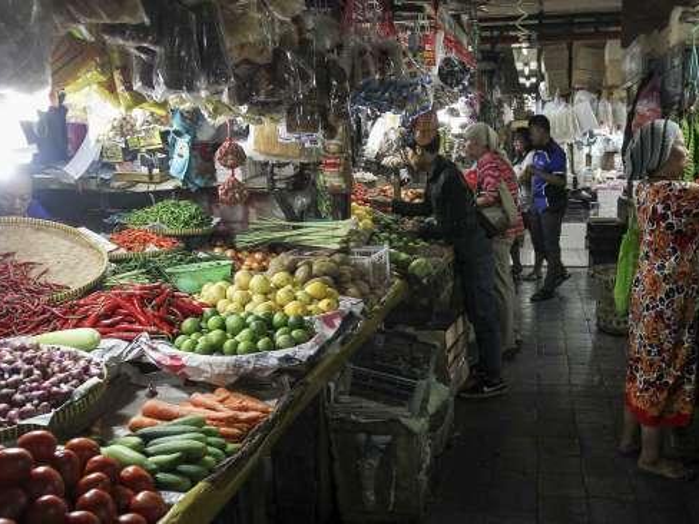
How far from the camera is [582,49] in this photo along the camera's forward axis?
38.8 ft

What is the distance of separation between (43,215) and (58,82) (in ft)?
10.6

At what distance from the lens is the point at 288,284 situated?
401cm

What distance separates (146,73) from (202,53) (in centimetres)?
30

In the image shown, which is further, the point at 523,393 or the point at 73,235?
the point at 523,393

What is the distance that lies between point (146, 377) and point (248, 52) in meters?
1.96

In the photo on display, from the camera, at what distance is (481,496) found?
433 cm

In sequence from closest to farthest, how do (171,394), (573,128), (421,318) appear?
(171,394)
(421,318)
(573,128)

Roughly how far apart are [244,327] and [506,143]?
14.7 meters

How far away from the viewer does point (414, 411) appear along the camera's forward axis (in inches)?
159

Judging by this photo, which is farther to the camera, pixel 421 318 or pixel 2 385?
pixel 421 318

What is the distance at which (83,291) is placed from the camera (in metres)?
3.68

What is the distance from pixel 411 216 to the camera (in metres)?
7.12

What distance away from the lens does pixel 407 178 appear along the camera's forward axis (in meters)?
10.9

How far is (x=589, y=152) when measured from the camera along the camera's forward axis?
19863 mm

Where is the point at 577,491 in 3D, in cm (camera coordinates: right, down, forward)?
(139, 140, 434)

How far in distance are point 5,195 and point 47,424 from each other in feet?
12.0

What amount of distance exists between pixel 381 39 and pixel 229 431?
4.10 metres

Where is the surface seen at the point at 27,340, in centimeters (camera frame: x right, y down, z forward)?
(-129, 31, 292)

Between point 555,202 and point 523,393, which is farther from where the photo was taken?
point 555,202

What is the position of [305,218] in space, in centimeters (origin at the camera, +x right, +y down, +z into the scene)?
(-38, -38, 620)

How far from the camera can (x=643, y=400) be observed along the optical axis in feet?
14.3

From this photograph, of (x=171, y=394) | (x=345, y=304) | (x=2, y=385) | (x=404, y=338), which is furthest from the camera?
(x=404, y=338)
